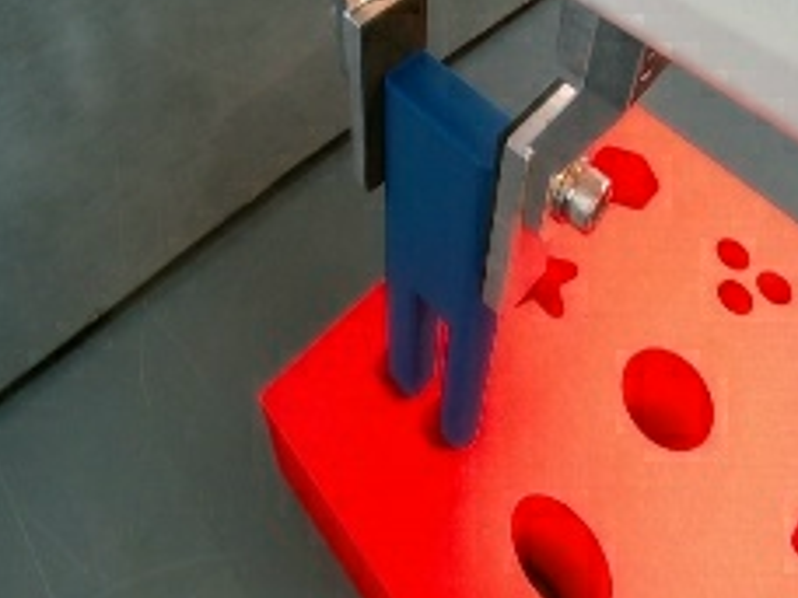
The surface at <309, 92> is 2.7 cm above the table.
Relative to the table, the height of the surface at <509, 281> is 13.1 cm.
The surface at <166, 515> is 0.0 cm above the table.
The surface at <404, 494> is 4.9 cm above the table.
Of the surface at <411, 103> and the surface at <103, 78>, the surface at <411, 103> is higher.
